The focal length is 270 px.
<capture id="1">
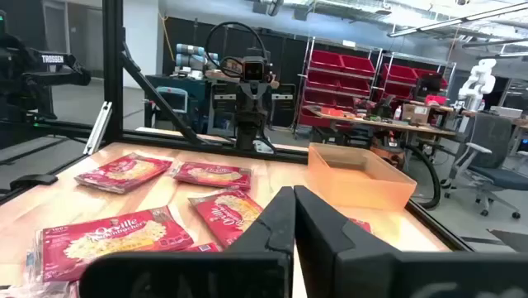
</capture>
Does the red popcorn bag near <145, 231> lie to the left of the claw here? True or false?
true

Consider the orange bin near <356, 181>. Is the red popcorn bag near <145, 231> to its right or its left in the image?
left

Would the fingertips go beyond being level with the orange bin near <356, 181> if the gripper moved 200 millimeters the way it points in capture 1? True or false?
false

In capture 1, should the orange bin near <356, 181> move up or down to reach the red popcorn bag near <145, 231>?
down

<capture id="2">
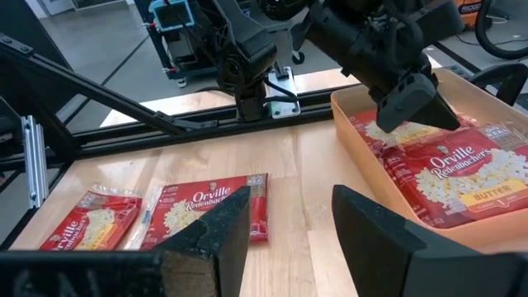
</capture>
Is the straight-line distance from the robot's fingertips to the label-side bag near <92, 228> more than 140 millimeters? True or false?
true

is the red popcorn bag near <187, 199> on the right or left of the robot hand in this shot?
left

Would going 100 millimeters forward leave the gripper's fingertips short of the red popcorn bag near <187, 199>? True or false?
true

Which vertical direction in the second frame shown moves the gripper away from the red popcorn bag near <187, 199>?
up

